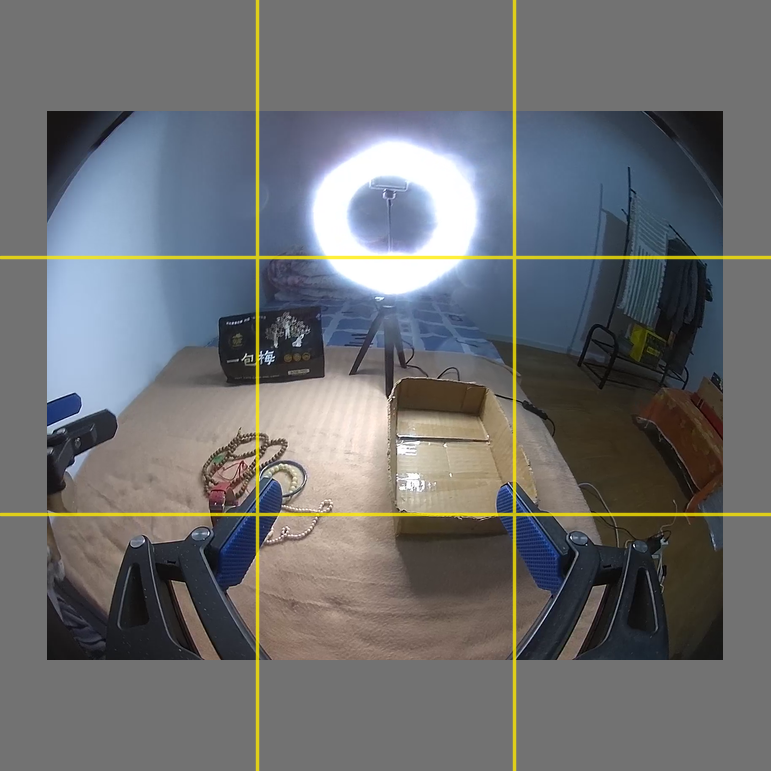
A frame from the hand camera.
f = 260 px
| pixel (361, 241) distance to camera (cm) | 40.5 |
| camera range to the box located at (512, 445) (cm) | 34.1 |
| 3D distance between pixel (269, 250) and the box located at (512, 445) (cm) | 139.6 |
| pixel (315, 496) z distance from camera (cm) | 31.6 |
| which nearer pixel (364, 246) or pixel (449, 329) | pixel (364, 246) |
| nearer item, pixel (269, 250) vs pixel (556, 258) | pixel (269, 250) |
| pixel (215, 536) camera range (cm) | 6.4 |
